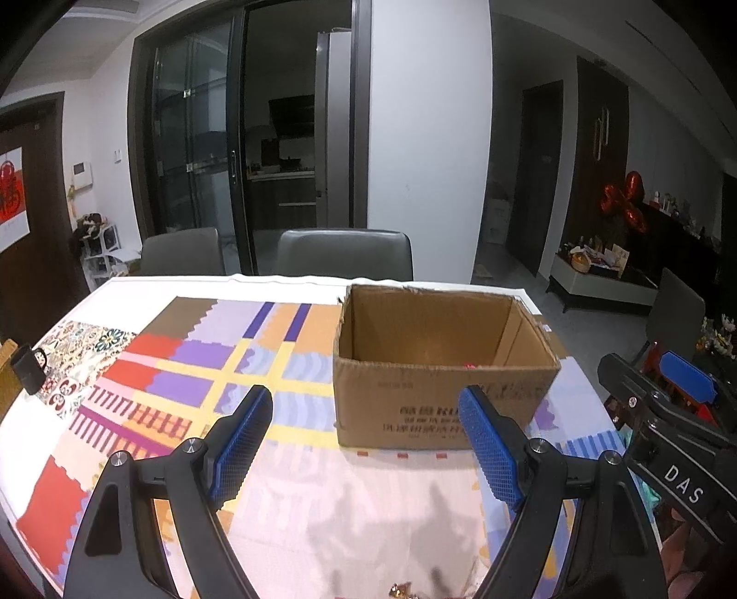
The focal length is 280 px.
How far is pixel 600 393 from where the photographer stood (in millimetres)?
1223

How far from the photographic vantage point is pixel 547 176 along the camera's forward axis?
215.8 cm

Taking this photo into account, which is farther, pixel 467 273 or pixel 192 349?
pixel 467 273

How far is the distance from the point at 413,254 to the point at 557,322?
4.456 ft

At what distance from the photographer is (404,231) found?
4.568 ft

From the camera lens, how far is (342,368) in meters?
0.25

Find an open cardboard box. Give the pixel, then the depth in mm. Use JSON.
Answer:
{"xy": [442, 406], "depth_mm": 264}

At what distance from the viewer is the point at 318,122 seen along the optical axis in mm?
1316

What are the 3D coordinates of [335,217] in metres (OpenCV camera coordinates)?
(-0.168, -0.546, 1.550)

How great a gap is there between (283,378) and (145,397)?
9.95 inches

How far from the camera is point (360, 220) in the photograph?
4.517 feet

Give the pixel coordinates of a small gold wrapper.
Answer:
(400, 589)

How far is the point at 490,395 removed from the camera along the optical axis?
251 millimetres

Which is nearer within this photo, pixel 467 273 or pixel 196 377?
pixel 196 377

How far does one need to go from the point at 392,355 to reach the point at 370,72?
129.6cm

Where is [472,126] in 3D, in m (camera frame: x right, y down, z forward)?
(0.511, -0.893, 1.065)

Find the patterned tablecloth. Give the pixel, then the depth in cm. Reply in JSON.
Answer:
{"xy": [194, 369], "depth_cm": 42.5}

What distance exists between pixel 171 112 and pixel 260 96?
2.02m

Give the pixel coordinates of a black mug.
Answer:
(30,369)

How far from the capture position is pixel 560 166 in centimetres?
188.1

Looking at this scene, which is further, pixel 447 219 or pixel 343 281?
pixel 447 219
